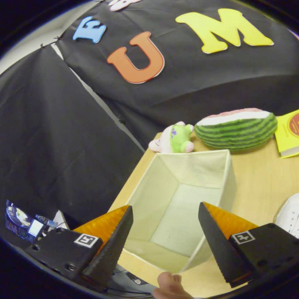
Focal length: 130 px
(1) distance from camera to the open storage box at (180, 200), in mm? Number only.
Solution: 358
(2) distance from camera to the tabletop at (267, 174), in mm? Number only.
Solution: 254
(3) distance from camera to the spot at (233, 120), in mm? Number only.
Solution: 312
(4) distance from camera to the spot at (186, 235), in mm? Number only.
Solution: 253
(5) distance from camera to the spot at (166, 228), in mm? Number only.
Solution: 300
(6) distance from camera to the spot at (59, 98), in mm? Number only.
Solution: 658
